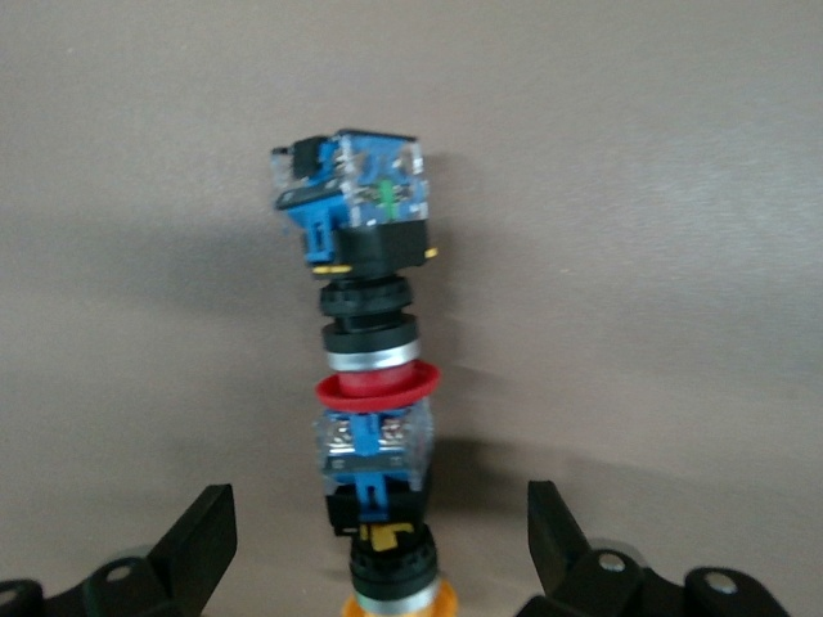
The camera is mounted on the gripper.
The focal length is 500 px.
the red-capped push button at (372, 257) camera range - 13 centimetres.
lateral and vertical end effector move to the red-capped push button at (372, 257) - Left by 0 centimetres and up by 8 centimetres.
